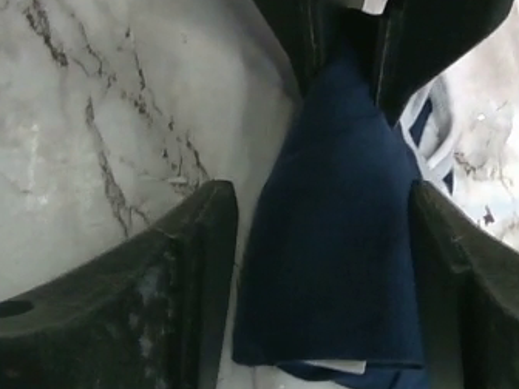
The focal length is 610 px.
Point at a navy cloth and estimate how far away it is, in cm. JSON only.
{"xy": [326, 294], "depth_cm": 14.4}
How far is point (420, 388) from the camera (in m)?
0.181
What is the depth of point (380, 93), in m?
0.160
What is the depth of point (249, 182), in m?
0.173
